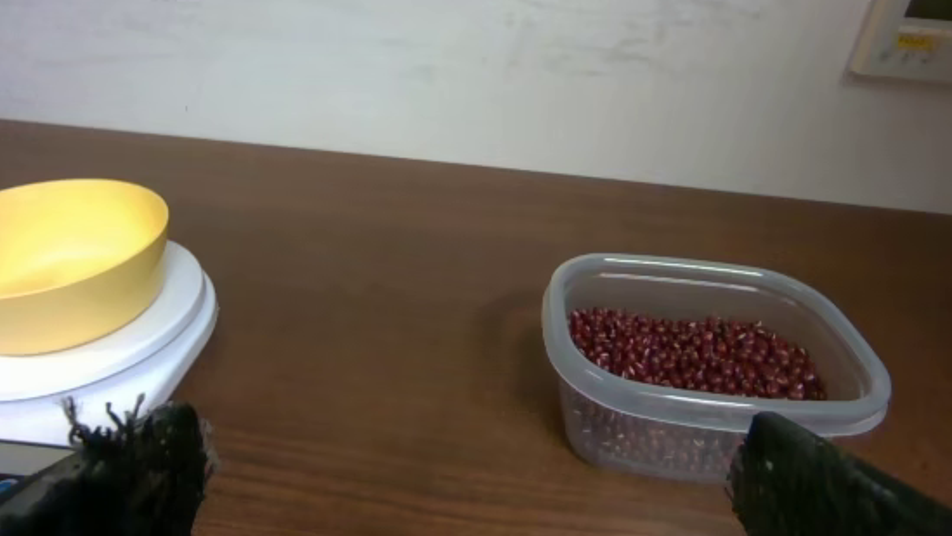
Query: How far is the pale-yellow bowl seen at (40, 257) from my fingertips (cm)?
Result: about 35.5 cm
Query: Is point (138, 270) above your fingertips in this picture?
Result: yes
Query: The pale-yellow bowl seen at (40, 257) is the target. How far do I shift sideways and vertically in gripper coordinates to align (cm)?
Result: left 26.3 cm, down 8.3 cm
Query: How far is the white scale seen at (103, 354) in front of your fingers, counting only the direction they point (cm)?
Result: about 15.9 cm
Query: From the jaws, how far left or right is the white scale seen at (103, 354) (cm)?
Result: left 19.2 cm
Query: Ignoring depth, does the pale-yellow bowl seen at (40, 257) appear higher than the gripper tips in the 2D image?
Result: yes
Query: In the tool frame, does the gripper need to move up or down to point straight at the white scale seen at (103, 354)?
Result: down
